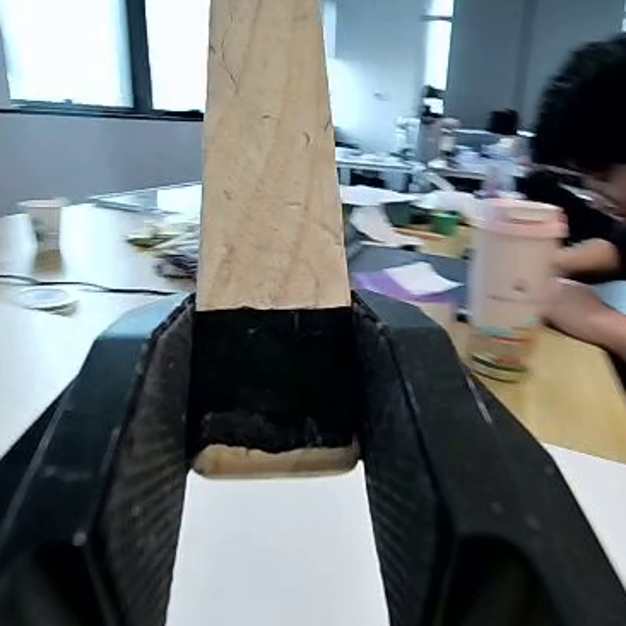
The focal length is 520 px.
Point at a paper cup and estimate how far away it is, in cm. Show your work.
Location: (513, 310)
Edges: (504, 380), (522, 201)
Apparent size = √((522 - 504)² + (380 - 201)²) = 180 px
Physical size ≈ 19.6 cm
Depth = focal length × physical size / apparent size = 520 × 19.6 / 180 = 56.6 cm
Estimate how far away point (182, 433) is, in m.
0.081
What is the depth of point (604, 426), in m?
0.486
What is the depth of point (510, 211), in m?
0.566
